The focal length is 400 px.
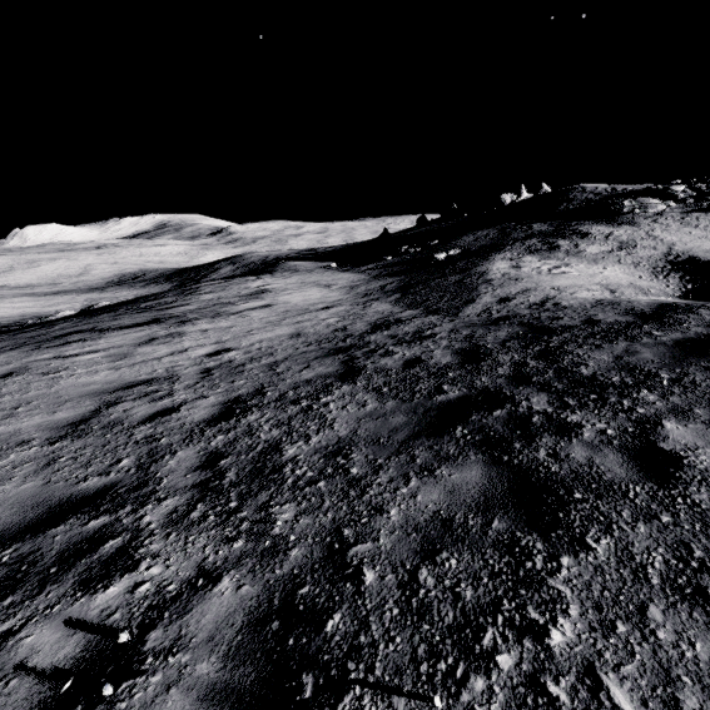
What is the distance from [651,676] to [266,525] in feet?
8.01

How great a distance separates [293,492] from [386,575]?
1.30 meters

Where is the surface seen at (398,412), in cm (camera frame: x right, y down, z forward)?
(54, 73, 501)

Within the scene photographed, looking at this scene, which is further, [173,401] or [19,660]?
[173,401]

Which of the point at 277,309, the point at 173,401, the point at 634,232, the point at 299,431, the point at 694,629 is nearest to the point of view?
the point at 694,629

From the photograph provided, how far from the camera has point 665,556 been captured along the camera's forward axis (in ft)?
7.81

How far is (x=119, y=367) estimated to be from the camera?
8412mm

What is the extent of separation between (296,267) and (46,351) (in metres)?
31.3

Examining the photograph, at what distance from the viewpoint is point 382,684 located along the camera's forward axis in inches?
73.2

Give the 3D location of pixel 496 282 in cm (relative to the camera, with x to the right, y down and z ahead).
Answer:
(496, -254, 1427)

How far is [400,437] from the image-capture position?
4.34m

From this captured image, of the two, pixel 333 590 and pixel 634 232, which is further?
pixel 634 232

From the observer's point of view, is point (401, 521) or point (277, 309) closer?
point (401, 521)

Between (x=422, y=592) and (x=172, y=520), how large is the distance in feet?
7.08

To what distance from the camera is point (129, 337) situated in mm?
11096

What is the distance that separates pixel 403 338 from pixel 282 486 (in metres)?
5.84

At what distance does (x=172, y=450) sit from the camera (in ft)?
15.1

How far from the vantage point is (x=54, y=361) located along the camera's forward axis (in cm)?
893

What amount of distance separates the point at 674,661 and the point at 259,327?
439 inches

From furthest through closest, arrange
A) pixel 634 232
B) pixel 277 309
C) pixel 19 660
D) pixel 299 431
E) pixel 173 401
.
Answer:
pixel 634 232
pixel 277 309
pixel 173 401
pixel 299 431
pixel 19 660

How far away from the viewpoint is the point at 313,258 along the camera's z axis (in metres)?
55.2

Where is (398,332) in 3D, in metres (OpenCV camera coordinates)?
(1.04, -0.54, 9.71)

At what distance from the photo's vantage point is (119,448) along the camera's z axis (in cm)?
475
